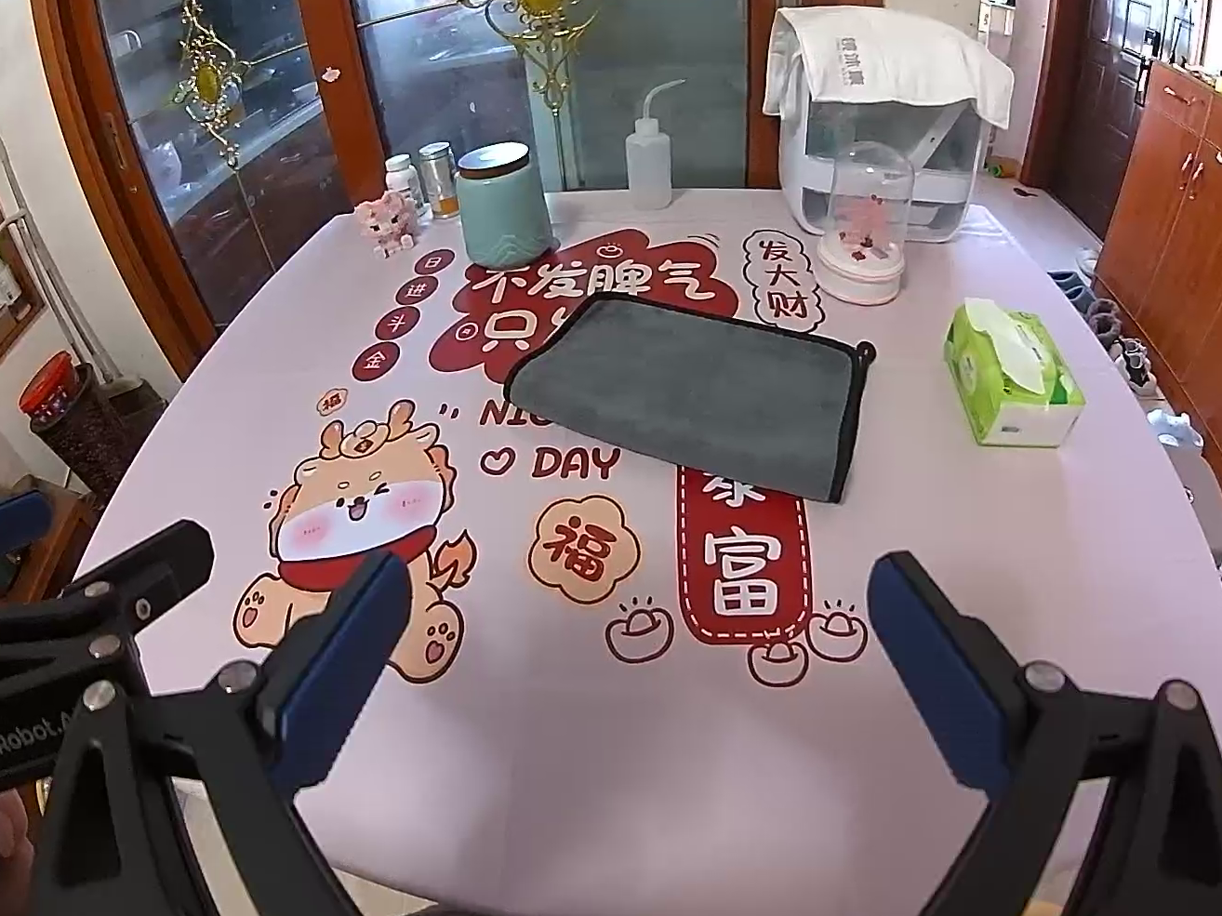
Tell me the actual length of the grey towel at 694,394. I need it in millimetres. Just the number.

308

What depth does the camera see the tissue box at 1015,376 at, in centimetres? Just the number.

40.2

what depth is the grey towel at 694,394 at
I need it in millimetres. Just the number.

497

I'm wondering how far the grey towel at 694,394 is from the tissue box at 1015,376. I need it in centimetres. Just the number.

28.4

